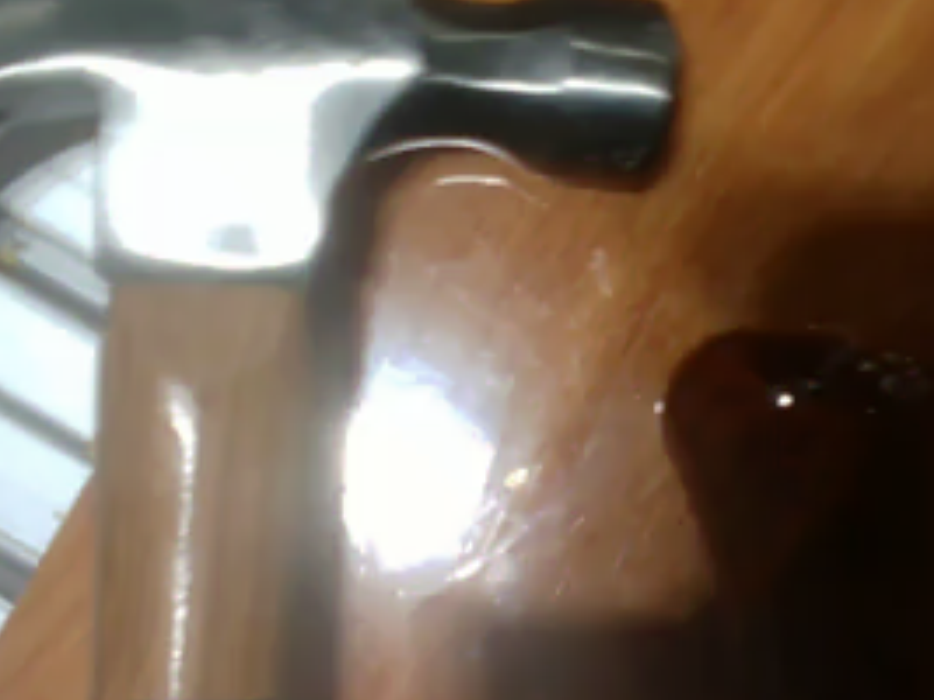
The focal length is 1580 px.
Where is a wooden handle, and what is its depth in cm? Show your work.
Location: (211, 390)
Opposite edges: (95, 637), (277, 646)
Span in pixels = sqrt((277 - 95)^2 + (646 - 637)^2) = 182 px
True span: about 2.5 cm
Depth = focal length * true span / span in pixels = 1580 * 2.5 / 182 = 21.7 cm
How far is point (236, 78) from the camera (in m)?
0.216
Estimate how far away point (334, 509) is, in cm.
26.3
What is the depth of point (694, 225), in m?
0.263
